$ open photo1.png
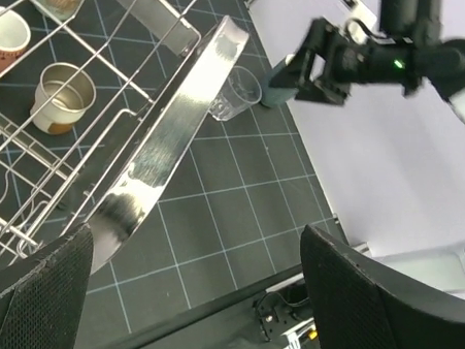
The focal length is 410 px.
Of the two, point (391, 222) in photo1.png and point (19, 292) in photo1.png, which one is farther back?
point (391, 222) in photo1.png
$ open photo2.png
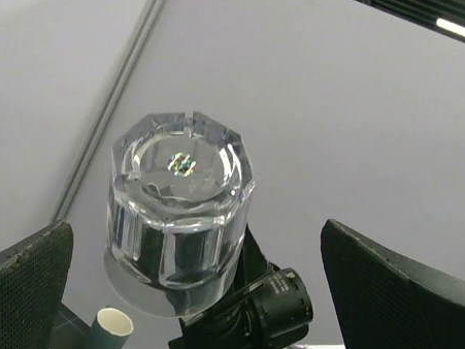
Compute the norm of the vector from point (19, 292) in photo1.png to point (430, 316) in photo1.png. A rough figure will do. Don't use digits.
eight centimetres
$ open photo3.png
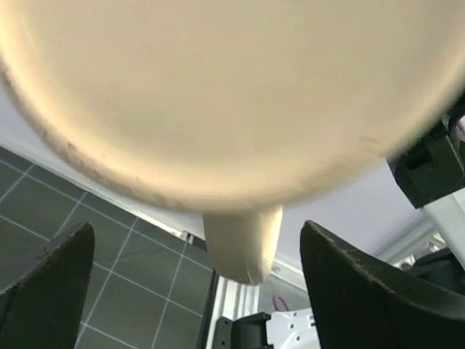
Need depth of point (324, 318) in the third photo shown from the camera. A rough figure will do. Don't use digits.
twelve centimetres
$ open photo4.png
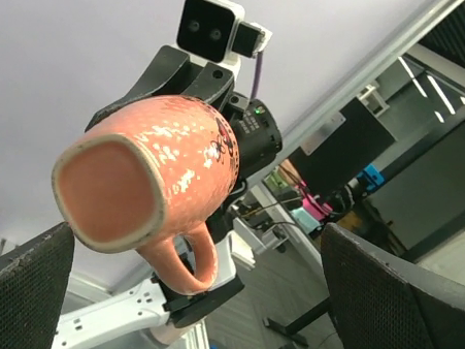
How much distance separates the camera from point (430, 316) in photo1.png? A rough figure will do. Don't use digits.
seven centimetres
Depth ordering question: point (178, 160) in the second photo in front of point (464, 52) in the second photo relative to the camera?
yep
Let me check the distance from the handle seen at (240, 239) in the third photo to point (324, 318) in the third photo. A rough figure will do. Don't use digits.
four centimetres
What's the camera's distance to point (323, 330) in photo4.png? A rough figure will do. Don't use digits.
four hundred nine centimetres
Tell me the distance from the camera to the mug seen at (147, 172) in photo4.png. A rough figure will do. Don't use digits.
fourteen centimetres
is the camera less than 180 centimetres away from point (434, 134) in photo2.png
yep
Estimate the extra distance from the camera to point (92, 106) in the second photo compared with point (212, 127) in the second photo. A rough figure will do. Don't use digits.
seventy-seven centimetres
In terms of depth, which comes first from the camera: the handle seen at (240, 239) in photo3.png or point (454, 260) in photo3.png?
the handle seen at (240, 239) in photo3.png
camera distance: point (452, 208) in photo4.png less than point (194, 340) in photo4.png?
nope
